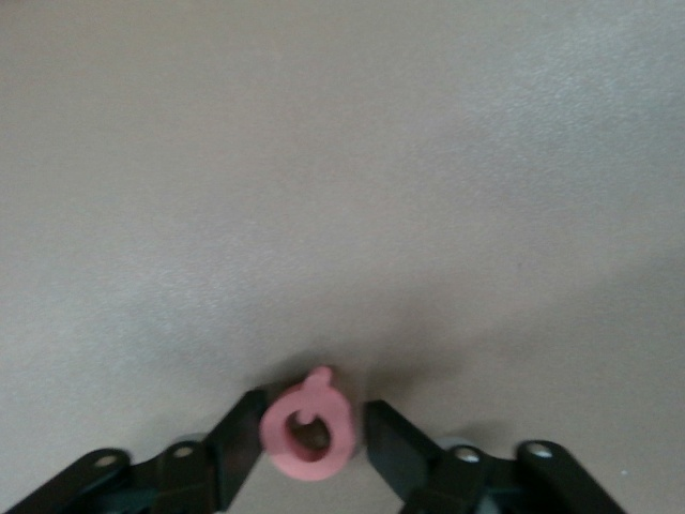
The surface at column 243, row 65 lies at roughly 15 cm from the camera.
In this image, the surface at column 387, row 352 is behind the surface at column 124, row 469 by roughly 4 cm.
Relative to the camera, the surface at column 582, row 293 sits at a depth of 13 cm.
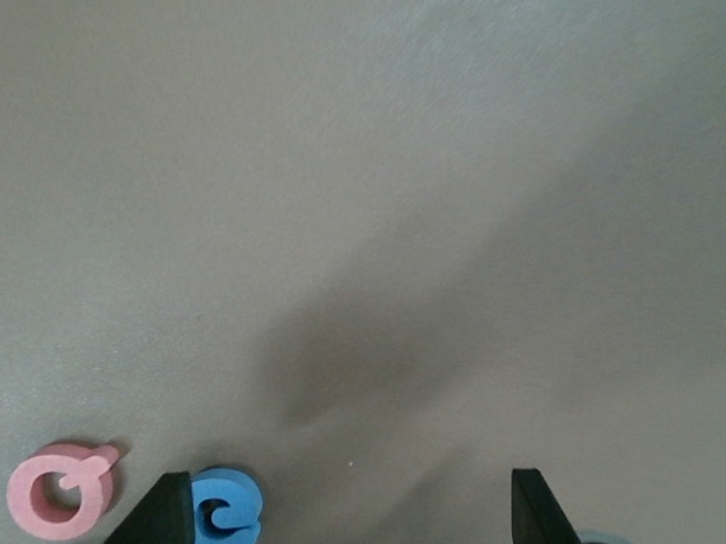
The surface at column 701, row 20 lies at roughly 18 cm from the camera.
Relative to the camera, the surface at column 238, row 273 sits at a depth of 19 cm.
